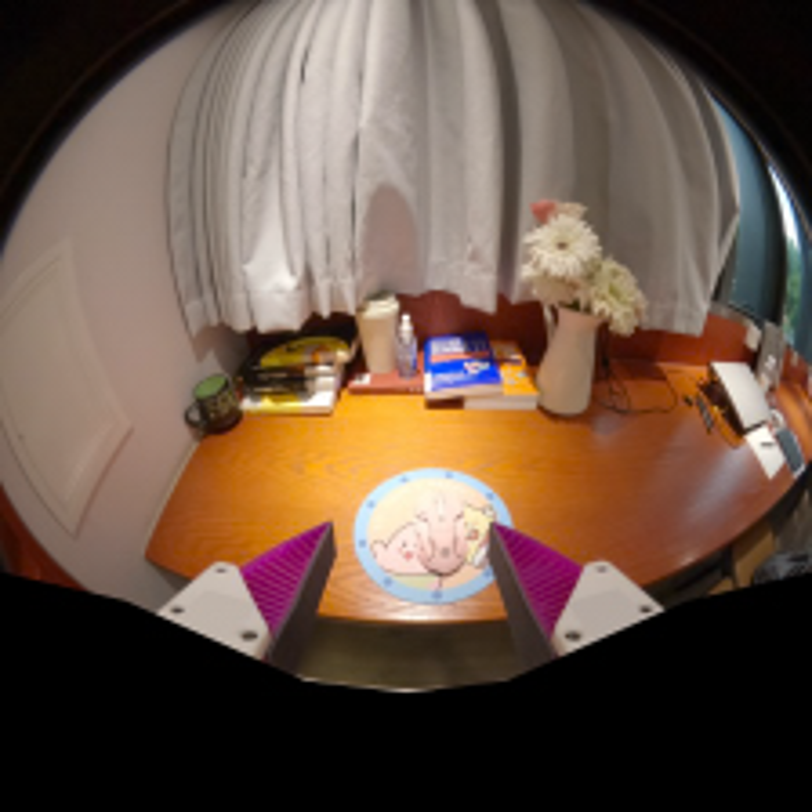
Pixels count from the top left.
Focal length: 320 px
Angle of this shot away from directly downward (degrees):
51
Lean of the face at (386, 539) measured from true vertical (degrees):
89
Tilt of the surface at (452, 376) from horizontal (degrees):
8
